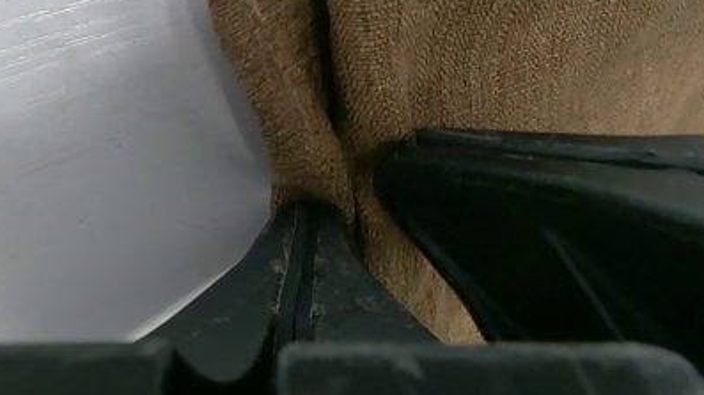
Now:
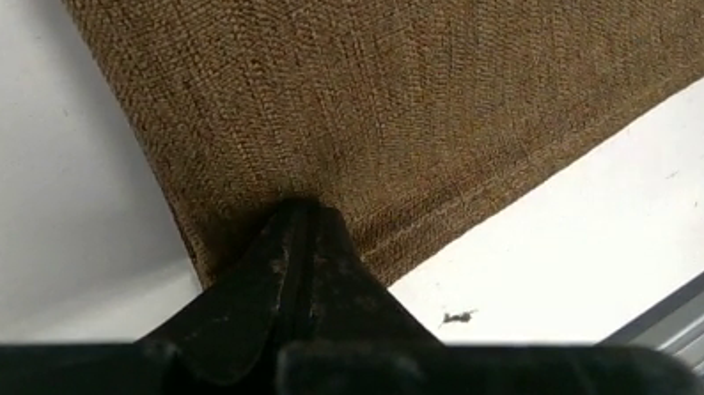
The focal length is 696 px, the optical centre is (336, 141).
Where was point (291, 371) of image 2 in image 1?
on the gripper
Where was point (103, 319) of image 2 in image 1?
out of view
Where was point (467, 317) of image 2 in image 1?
out of view
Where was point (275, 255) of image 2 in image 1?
on the gripper
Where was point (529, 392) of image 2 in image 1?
on the gripper
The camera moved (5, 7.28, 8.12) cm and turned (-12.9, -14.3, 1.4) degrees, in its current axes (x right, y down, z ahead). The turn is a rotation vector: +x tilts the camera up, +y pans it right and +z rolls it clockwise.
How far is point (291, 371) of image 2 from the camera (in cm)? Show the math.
In image 1: it moves with the camera, so can't triangulate
Depth ≈ 3.5 cm
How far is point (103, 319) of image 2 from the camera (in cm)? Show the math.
In image 1: out of view, so can't triangulate
Depth ≈ 14.2 cm
